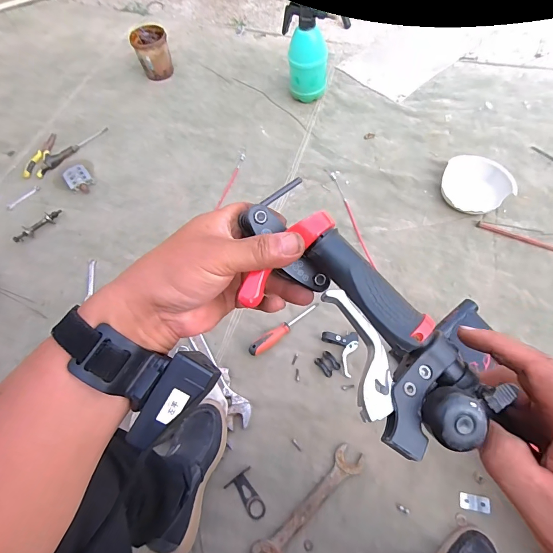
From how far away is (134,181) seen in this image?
1.019m

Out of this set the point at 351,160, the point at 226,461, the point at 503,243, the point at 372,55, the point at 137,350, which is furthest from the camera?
the point at 372,55

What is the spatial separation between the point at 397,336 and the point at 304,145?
0.968 m

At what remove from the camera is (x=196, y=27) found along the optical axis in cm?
136.5

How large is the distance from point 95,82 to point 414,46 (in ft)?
3.768

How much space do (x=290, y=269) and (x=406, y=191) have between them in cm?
84.1

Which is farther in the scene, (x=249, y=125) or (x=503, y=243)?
(x=249, y=125)

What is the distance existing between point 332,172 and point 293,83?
0.332 m

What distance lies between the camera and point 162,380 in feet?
0.777

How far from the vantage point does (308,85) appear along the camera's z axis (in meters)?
1.092

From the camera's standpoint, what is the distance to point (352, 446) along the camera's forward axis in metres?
0.704

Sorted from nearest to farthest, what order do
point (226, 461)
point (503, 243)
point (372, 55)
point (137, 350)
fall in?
point (137, 350)
point (226, 461)
point (503, 243)
point (372, 55)

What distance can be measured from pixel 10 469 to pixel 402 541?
2.267 ft

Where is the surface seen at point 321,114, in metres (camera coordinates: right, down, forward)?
(0.146, -0.526, 1.131)

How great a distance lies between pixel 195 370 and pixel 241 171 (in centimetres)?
89.2

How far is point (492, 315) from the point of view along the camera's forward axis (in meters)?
0.834

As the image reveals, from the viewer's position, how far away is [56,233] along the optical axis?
0.942 meters

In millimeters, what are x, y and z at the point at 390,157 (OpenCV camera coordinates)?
(344, -361, 1052)

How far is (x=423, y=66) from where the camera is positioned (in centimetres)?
122.9

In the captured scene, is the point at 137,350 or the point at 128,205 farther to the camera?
the point at 128,205

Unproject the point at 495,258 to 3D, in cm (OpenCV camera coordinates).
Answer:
(56.8, -4.7, 90.3)

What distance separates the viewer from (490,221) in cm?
94.1

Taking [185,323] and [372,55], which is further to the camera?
[372,55]
